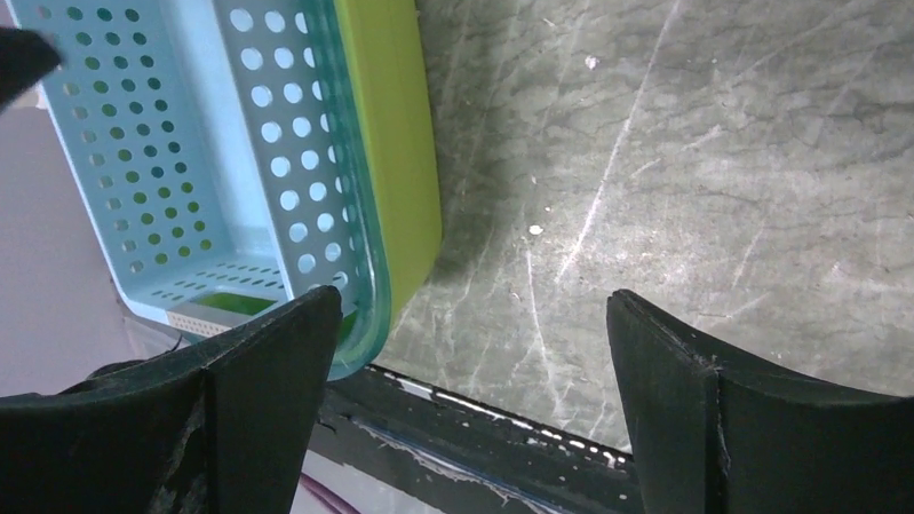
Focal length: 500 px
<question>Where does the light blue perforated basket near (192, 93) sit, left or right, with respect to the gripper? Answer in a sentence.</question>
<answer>Pretty sure it's left.</answer>
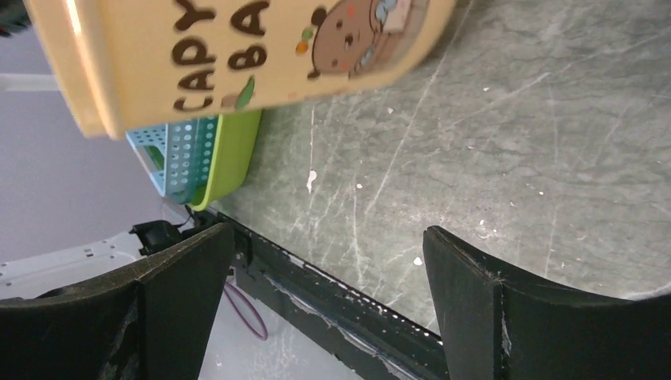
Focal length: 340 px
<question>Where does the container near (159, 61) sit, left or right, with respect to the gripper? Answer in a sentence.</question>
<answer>Pretty sure it's left.</answer>
